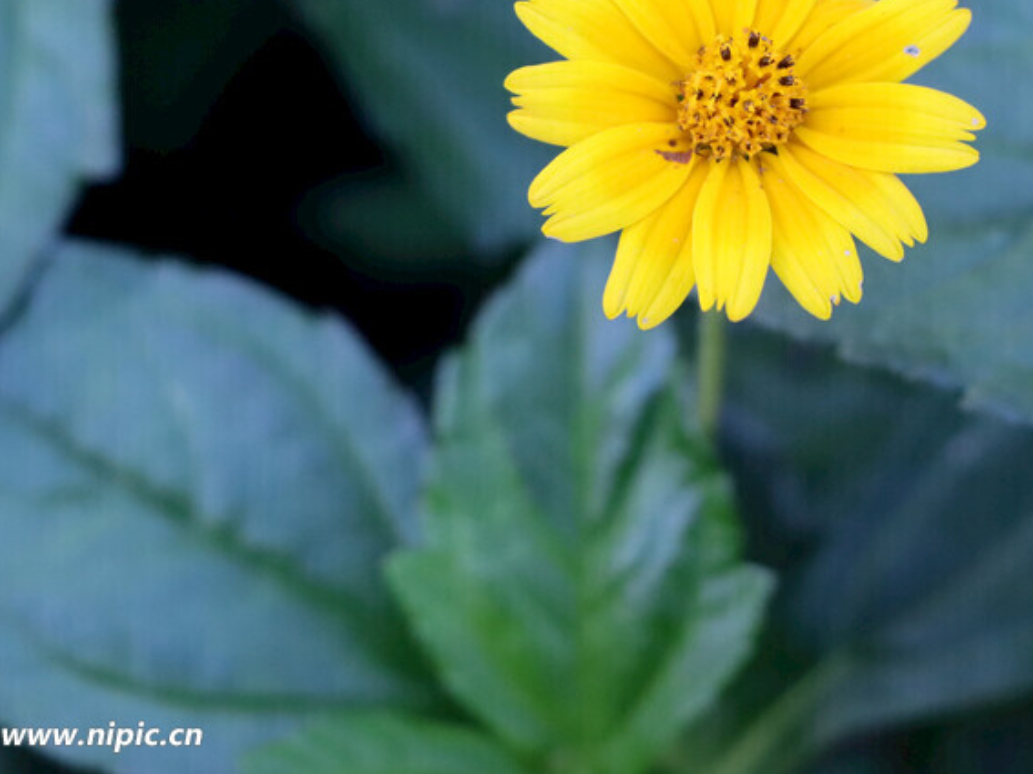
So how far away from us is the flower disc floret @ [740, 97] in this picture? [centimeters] Around 12.0 centimeters
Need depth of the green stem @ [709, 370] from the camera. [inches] Around 5.2 inches
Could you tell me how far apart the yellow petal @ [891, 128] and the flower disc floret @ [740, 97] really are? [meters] Around 0.009 meters
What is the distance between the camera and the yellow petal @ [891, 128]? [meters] Around 0.117 meters
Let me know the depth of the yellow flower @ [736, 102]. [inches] Around 4.7 inches
